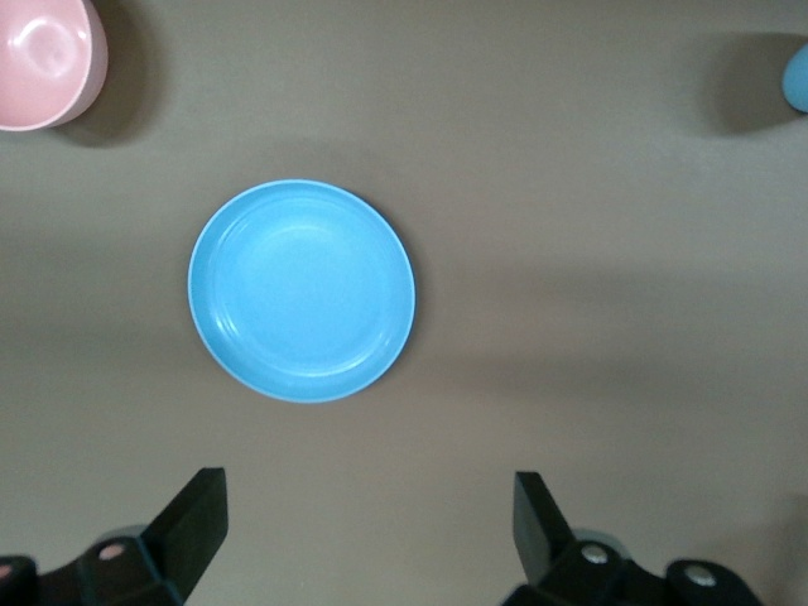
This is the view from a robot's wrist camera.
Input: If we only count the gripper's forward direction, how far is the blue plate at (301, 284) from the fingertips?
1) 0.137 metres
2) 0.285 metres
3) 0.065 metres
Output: 2
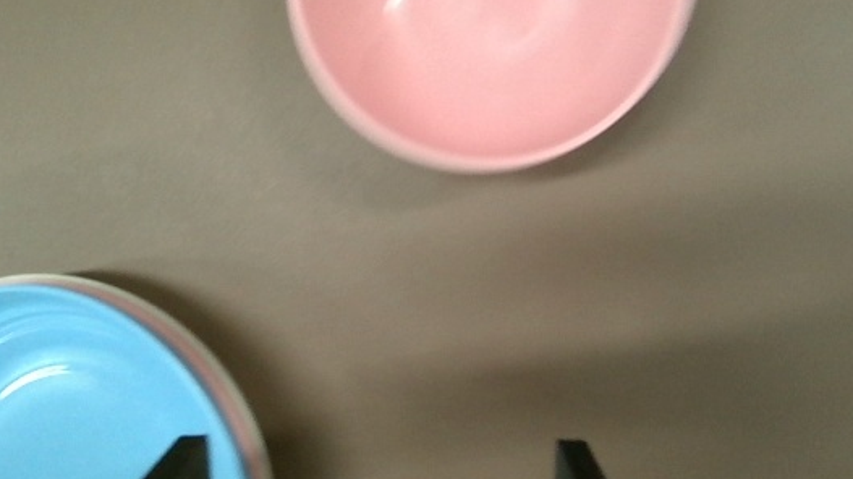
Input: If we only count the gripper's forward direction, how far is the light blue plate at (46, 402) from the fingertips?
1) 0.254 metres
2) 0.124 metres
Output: 2
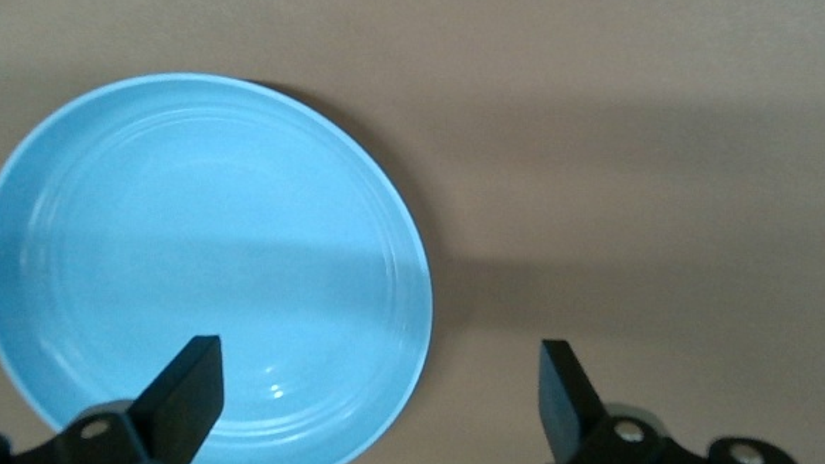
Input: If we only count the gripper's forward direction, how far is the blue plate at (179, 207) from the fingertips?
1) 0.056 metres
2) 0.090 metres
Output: 2
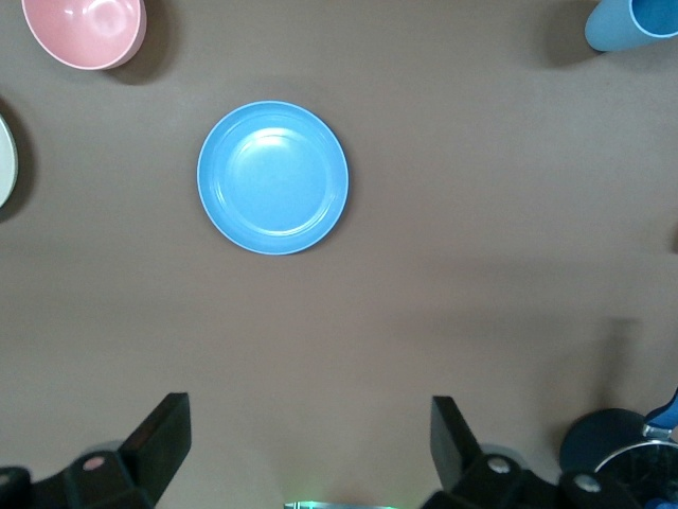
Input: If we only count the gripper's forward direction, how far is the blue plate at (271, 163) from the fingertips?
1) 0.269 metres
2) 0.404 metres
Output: 2
